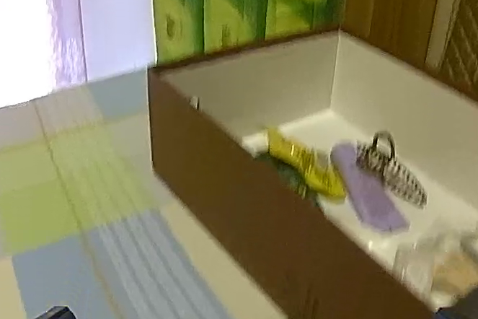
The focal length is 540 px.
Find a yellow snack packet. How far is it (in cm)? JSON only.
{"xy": [315, 167], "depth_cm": 50.0}
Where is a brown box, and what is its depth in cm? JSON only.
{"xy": [327, 88], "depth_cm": 59.0}
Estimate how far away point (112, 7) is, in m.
1.152
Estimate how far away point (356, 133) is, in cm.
58.3
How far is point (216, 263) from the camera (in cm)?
42.0
